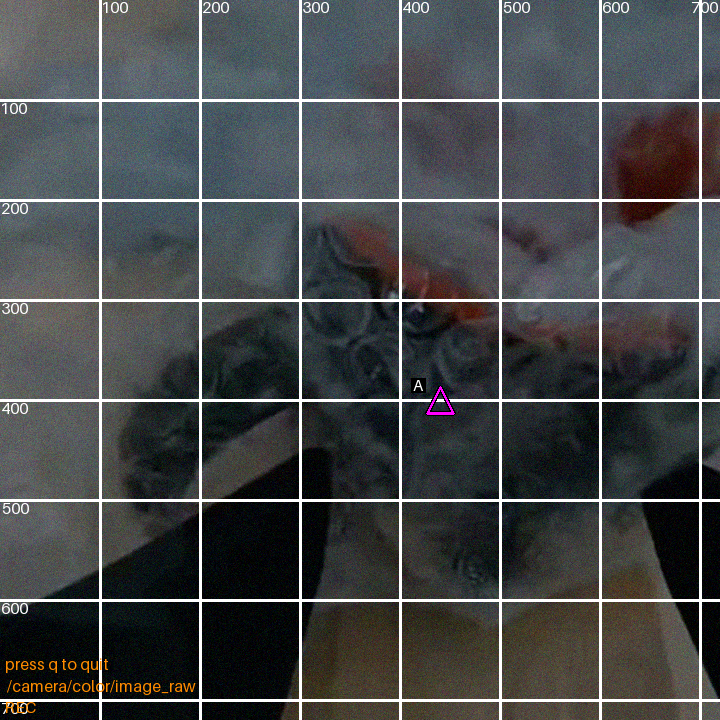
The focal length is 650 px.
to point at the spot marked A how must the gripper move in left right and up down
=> Left by 0.8 cm, then up by 1.9 cm
